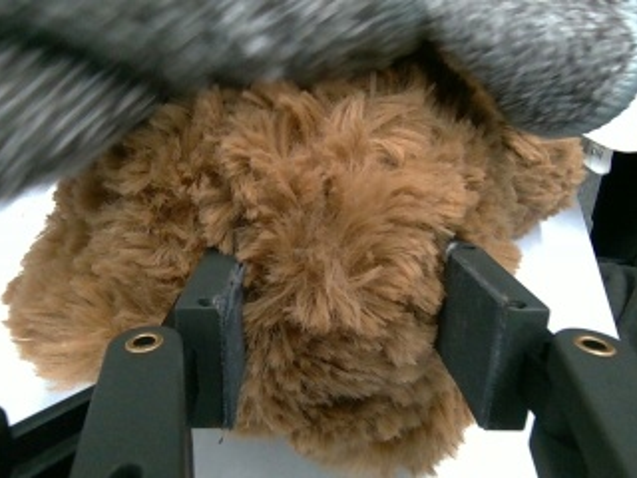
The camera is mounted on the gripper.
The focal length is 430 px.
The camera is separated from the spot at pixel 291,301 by 3.3 inches.
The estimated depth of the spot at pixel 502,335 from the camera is 2.8 inches.
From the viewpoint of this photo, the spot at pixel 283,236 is 3.3 inches away.
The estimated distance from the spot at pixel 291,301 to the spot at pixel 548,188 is 4.2 inches.
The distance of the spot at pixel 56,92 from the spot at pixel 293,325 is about 2.4 inches.
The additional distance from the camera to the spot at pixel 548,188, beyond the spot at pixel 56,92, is 2.9 inches.
